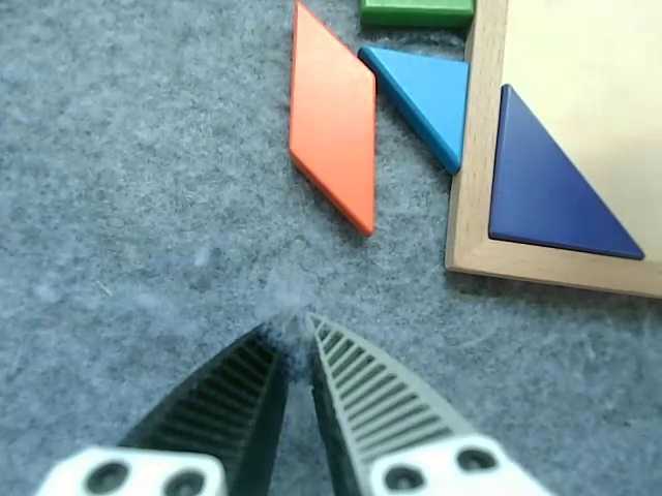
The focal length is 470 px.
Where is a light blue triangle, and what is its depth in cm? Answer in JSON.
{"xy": [426, 87], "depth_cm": 13.9}
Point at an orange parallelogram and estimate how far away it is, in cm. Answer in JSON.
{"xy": [332, 105], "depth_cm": 13.7}
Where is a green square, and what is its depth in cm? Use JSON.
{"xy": [410, 16], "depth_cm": 14.5}
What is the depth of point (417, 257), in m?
0.14
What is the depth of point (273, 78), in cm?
14.7
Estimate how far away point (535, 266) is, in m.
0.13
